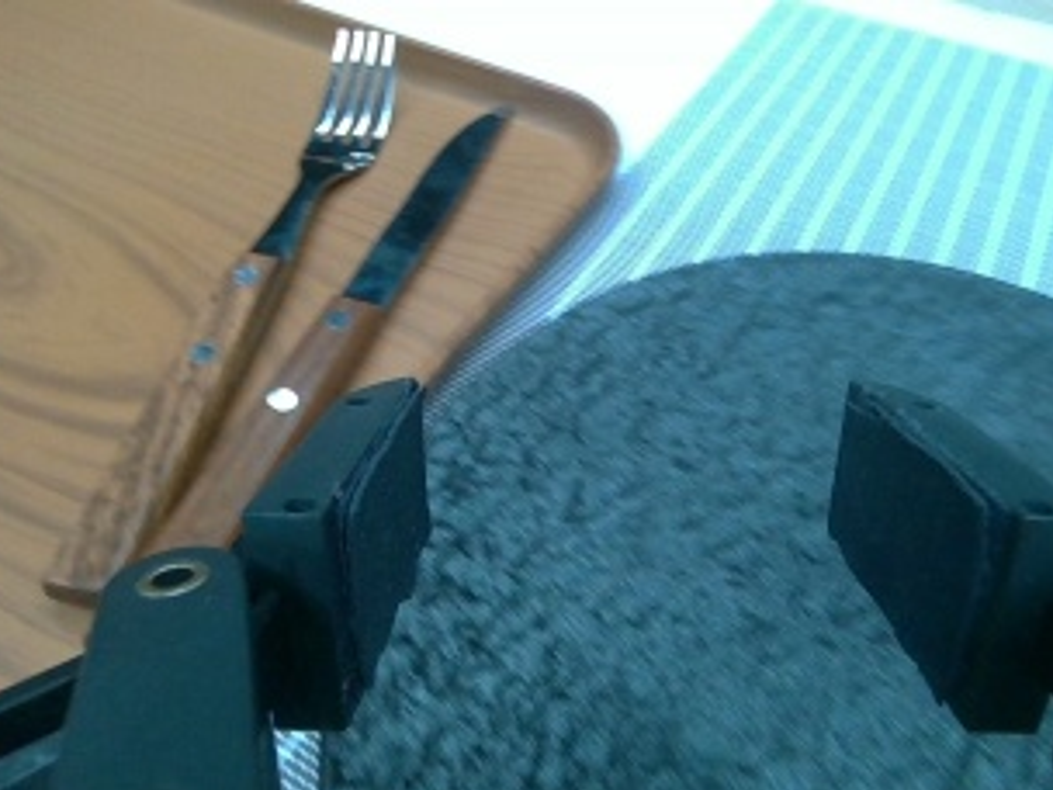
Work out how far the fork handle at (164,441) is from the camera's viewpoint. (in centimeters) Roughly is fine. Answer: 16cm.
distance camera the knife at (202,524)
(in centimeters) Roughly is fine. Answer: 15cm.
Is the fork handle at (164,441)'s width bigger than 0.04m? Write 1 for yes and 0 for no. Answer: 0
